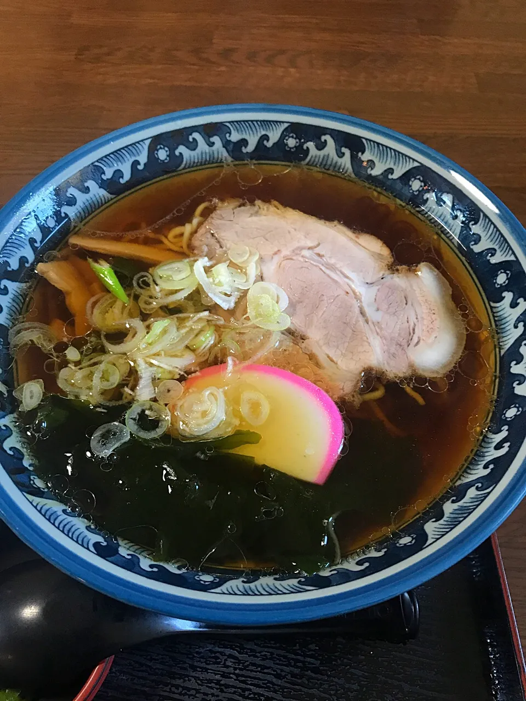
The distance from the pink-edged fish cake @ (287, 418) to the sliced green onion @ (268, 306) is 1.7 inches.
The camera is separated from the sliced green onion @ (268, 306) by 9.1 inches.
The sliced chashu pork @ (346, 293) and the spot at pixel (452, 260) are 1.7 inches apart.
